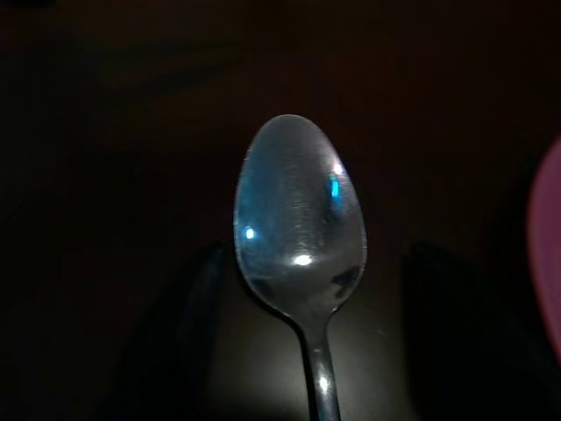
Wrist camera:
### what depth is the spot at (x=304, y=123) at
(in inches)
Estimated at 4.9 inches.

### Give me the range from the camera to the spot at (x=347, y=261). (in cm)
Roughly 10.3 centimeters.

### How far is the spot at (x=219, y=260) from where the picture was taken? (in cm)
Roughly 8.4 centimeters.

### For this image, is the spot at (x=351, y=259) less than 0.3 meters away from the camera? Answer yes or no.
yes

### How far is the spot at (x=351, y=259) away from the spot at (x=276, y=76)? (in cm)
Around 7.5 centimeters, point to point.

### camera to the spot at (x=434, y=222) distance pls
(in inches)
It's about 4.3 inches away.

